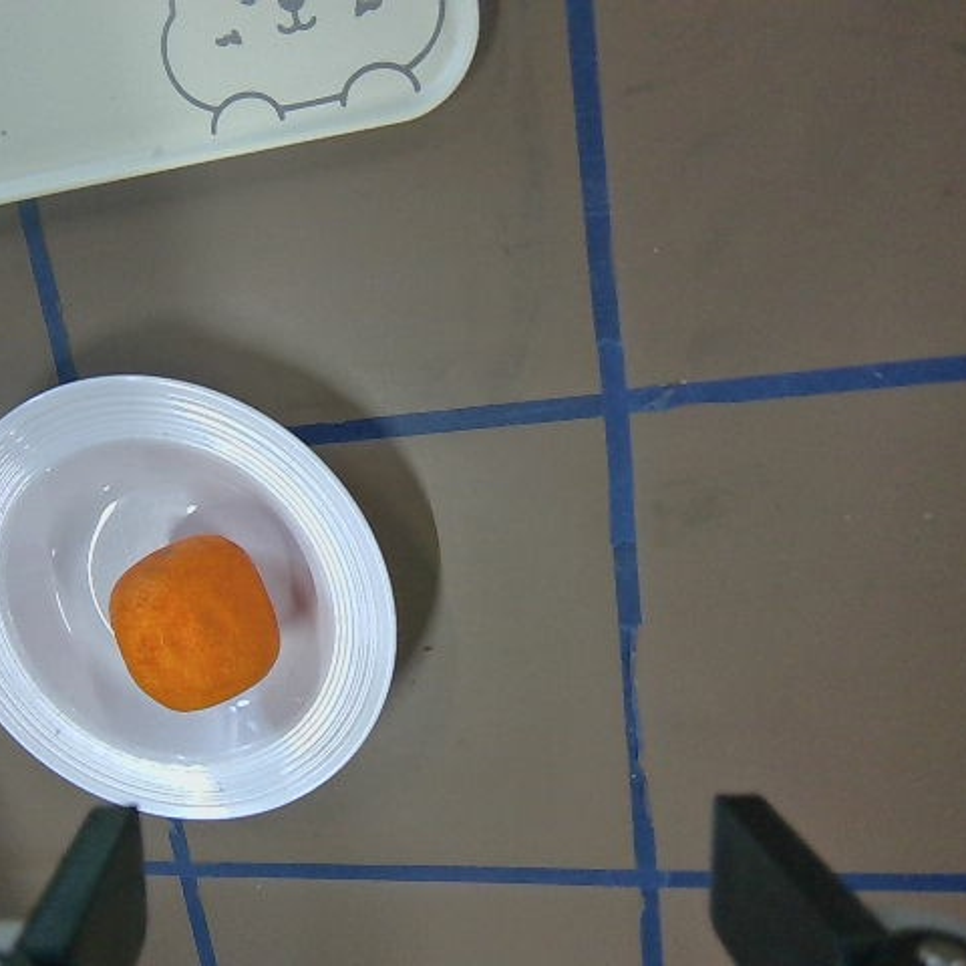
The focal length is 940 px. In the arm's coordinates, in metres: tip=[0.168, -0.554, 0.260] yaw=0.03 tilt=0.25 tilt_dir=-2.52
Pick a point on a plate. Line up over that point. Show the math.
Plate: pixel (113, 467)
Going straight down, the gripper lands at: (505, 466)
Offset right in the image ≈ -0.175 m
Offset up in the image ≈ 0.000 m
Image right, in the arm's axes = (cos(yaw), sin(yaw)) = (cos(0.03), sin(0.03)) = (1.000, 0.030)
Image up, in the arm's axes = (-sin(yaw), cos(yaw)) = (-0.030, 1.000)
Move = offset right × image right + offset up × image up = -0.175 × (1.000, 0.030) + 0.000 × (-0.030, 1.000) = (-0.175, -0.005) m
Goal = tip + move = (0.168, -0.554) + (-0.175, -0.005) = (-0.007, -0.559) m
Length of the move = √((-0.175)² + (-0.005)²) = 0.175 m
Already lined up (within 0.02 m)? 0.175 ≥ 0.02, so no
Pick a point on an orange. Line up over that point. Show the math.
Orange: pixel (194, 618)
Going straight down, the gripper lands at: (505, 466)
Offset right in the image ≈ -0.124 m
Offset up in the image ≈ -0.052 m
Image right, in the arm's axes = (cos(yaw), sin(yaw)) = (cos(0.03), sin(0.03)) = (1.000, 0.030)
Image up, in the arm's axes = (-sin(yaw), cos(yaw)) = (-0.030, 1.000)
Move = offset right × image right + offset up × image up = -0.124 × (1.000, 0.030) + (-0.052) × (-0.030, 1.000) = (-0.122, -0.056) m
Goal = tip + move = (0.168, -0.554) + (-0.122, -0.056) = (0.046, -0.610) m
Length of the move = √((-0.122)² + (-0.056)²) = 0.134 m
Already lined up (within 0.02 m)? 0.134 ≥ 0.02, so no
